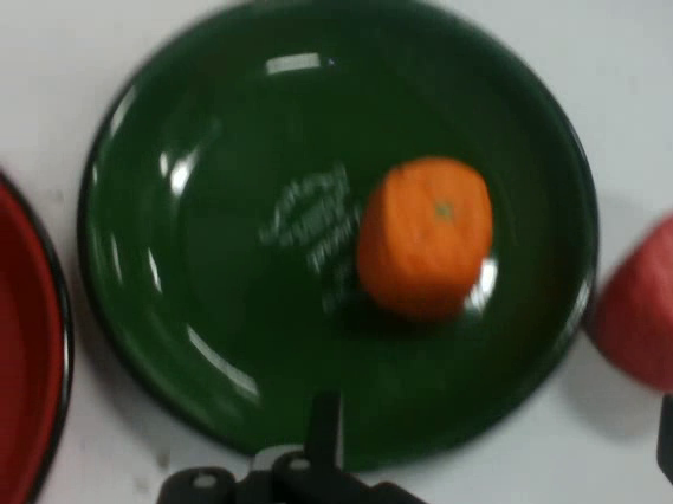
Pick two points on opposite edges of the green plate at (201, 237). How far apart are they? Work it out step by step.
True span ≈ 22.3 cm
Opposite edges: (78, 236), (597, 236)
Apparent span = 597 - 78 = 519 px
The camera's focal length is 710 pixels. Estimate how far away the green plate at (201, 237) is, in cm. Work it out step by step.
Depth = focal length * true span / apparent span = 710 * 22.3 / 519 = 30.5 cm
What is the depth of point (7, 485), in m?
0.269
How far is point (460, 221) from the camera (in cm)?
30.0
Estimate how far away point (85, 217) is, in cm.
29.4
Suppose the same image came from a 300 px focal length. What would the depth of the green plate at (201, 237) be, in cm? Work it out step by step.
Depth = focal length * true span / apparent span = 300 * 22.3 / 519 = 12.9 cm
